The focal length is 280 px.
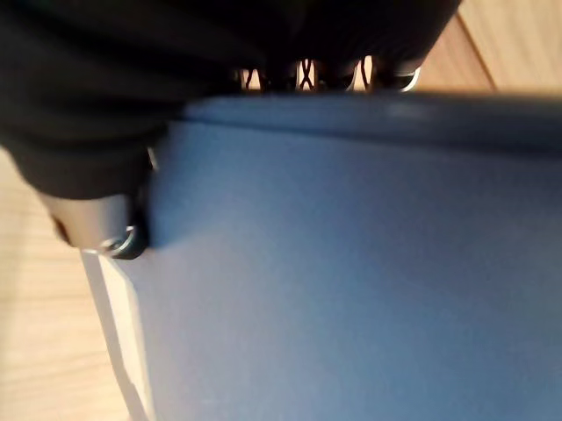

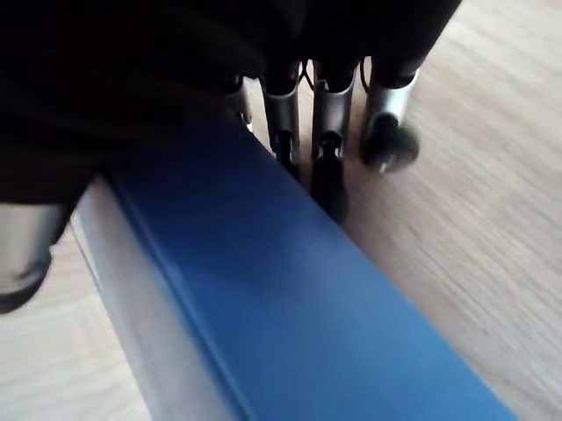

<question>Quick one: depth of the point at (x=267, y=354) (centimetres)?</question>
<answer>The depth is 7 cm.</answer>
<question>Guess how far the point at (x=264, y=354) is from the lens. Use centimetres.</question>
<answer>Roughly 7 cm from the viewpoint.</answer>
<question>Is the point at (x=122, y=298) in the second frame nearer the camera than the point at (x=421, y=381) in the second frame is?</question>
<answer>No.</answer>
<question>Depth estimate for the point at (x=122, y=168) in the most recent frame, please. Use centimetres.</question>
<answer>About 9 cm.</answer>
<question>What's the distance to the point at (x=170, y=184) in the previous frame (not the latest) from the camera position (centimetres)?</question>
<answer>Depth: 9 cm.</answer>
